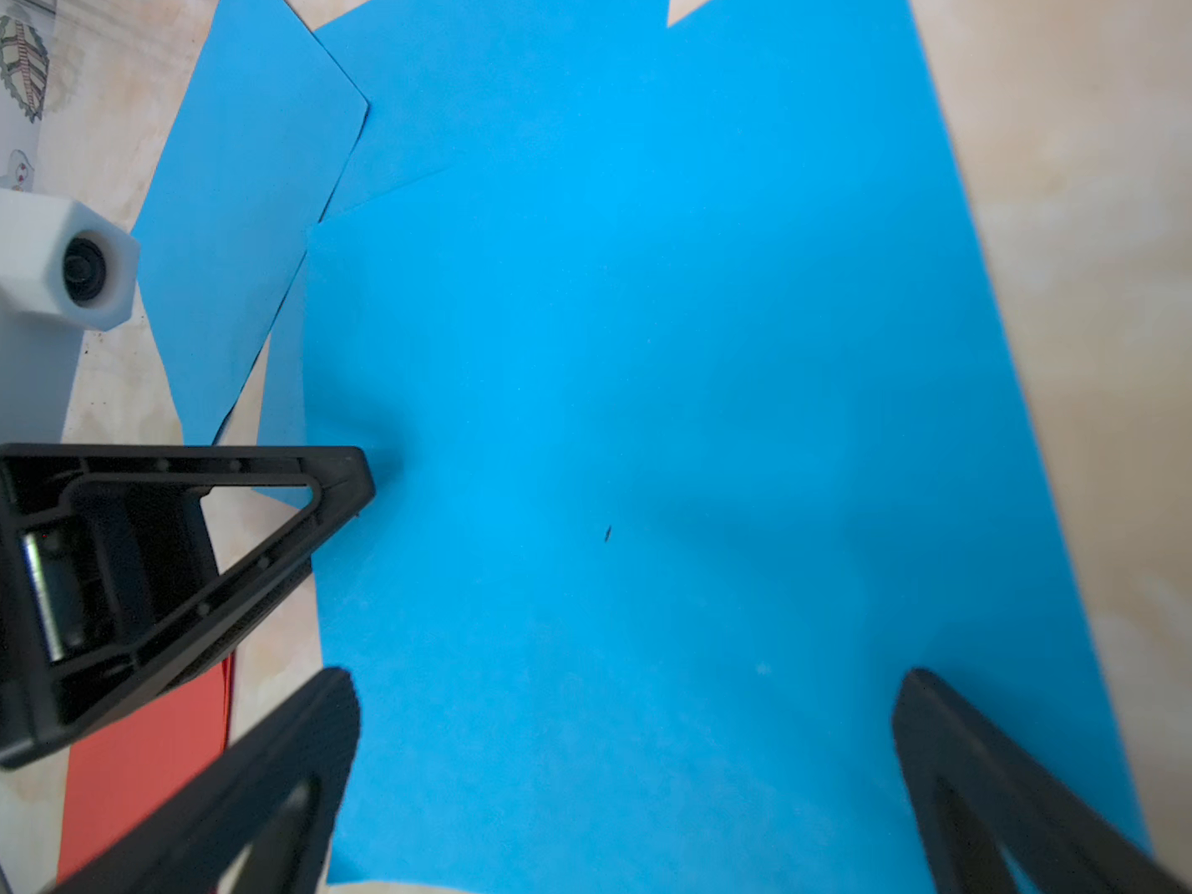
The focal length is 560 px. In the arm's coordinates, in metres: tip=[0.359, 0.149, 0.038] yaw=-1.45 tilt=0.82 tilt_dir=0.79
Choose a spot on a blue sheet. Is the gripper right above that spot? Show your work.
Blue sheet: pixel (657, 338)
Spot straight below the gripper: (701, 673)
Error right in the picture ≈ -0.010 m
Error up in the picture ≈ 0.068 m
Picture right, in the arm's axes = (cos(yaw), sin(yaw)) = (cos(-1.45), sin(-1.45)) = (0.121, -0.993)
Picture up, in the arm's axes = (-sin(yaw), cos(yaw)) = (0.993, 0.121)
Move = error right × picture right + error up × picture up = -0.010 × (0.121, -0.993) + 0.068 × (0.993, 0.121) = (0.066, 0.018) m
Target = tip + move = (0.359, 0.149) + (0.066, 0.018) = (0.425, 0.167) m
Length of the move = √(0.066² + 0.018²) = 0.068 m
Lined up (within 0.02 m)? 0.068 ≥ 0.02, so no
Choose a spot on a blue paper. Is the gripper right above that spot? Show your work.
Blue paper: pixel (273, 109)
Spot straight below the gripper: (701, 673)
Error right in the picture ≈ -0.214 m
Error up in the picture ≈ 0.194 m
Picture right, in the arm's axes = (cos(yaw), sin(yaw)) = (cos(-1.45), sin(-1.45)) = (0.121, -0.993)
Picture up, in the arm's axes = (-sin(yaw), cos(yaw)) = (0.993, 0.121)
Move = error right × picture right + error up × picture up = -0.214 × (0.121, -0.993) + 0.194 × (0.993, 0.121) = (0.167, 0.236) m
Target = tip + move = (0.359, 0.149) + (0.167, 0.236) = (0.526, 0.385) m
Length of the move = √(0.167² + 0.236²) = 0.289 m
Lined up (within 0.02 m)? 0.289 ≥ 0.02, so no
